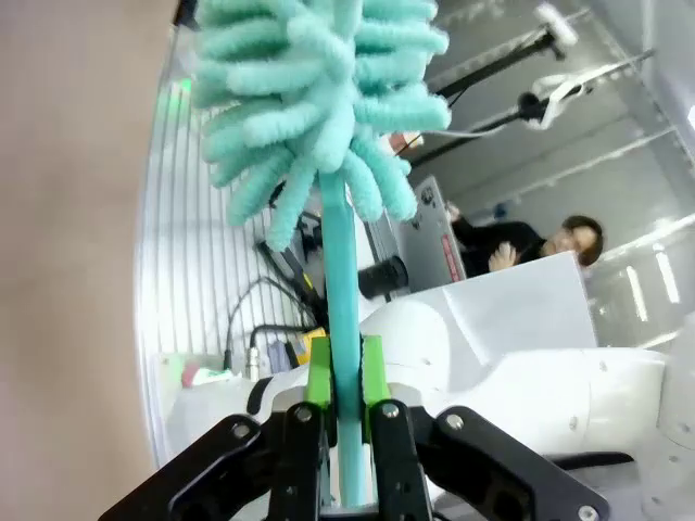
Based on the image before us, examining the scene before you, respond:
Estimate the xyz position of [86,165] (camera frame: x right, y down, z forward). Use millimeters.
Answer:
(-319, -123, 392)

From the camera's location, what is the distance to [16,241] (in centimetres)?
29.4

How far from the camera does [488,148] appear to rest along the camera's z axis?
2.71 meters

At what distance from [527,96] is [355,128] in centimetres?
147.8

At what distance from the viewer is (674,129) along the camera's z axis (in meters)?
1.93

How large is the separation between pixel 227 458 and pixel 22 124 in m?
0.47

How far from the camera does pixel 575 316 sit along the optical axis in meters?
0.62

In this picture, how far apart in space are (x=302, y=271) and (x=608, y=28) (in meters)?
3.25

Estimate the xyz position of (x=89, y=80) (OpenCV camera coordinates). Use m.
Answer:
(-0.363, -0.260, 0.420)

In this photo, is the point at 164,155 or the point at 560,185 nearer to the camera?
the point at 164,155

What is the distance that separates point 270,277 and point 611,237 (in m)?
2.26

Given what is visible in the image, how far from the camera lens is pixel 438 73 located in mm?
3006

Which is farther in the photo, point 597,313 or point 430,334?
point 597,313

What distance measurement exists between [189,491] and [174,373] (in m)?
0.54

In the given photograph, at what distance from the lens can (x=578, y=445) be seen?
315mm

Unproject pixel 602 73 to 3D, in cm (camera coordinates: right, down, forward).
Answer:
(186.2, -143.1, 223.2)

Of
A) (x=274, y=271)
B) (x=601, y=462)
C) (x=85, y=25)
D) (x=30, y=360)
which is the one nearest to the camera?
(x=30, y=360)

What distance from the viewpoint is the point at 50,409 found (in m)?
0.27

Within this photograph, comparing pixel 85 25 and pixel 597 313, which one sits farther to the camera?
pixel 597 313

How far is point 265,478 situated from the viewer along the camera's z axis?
9.9 cm

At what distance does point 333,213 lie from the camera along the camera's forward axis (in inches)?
4.64

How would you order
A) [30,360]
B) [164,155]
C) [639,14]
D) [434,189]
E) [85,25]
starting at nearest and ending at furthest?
[30,360] < [85,25] < [164,155] < [434,189] < [639,14]

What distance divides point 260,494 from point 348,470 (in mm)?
46
